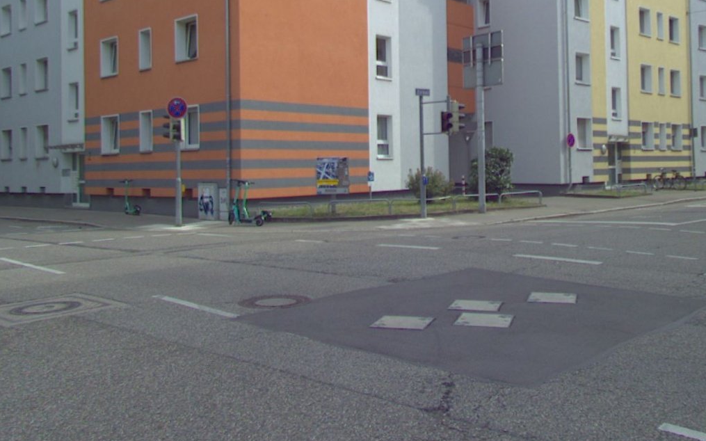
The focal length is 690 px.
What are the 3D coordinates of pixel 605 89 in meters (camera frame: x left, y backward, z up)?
(-11.42, -30.24, 5.70)

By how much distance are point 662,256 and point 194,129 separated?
15.7 metres

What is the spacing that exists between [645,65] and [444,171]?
1326cm

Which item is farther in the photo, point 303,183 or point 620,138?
point 620,138

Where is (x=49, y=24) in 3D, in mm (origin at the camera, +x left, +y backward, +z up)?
(12414, -28687, 7812)

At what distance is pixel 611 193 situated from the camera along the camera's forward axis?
31490 millimetres

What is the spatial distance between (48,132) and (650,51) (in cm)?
2779

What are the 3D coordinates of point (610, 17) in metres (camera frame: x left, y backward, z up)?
(-11.85, -30.49, 9.03)

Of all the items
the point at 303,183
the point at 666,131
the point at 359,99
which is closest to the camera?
the point at 303,183

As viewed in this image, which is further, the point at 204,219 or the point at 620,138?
the point at 620,138

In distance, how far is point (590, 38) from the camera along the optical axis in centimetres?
2933

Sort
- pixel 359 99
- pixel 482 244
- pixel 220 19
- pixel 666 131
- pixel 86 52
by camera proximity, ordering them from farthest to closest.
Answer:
1. pixel 666 131
2. pixel 86 52
3. pixel 359 99
4. pixel 220 19
5. pixel 482 244

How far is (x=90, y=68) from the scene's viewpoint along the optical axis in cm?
2623

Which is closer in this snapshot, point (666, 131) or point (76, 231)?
point (76, 231)

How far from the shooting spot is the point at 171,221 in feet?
76.0

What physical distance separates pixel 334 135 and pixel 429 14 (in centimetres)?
709

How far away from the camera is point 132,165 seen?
24329 mm

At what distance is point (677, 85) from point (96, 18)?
28326mm

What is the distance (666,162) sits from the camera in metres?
34.2

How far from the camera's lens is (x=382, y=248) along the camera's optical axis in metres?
14.1

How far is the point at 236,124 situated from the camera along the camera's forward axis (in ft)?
66.0

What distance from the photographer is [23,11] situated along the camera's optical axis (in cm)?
3088

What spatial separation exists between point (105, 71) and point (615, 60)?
72.6 ft
